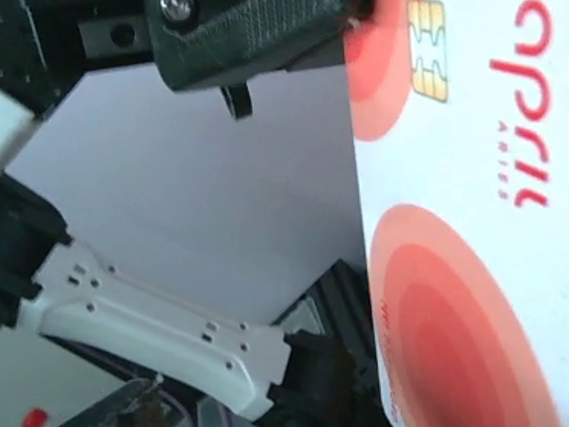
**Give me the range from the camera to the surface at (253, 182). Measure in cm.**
76.0 cm

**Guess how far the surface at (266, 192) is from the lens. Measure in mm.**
768 mm

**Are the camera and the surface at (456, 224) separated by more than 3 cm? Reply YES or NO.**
YES

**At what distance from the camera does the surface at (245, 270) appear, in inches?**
32.0 in

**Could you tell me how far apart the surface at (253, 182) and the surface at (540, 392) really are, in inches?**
27.7 in

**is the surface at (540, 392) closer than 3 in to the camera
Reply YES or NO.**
YES

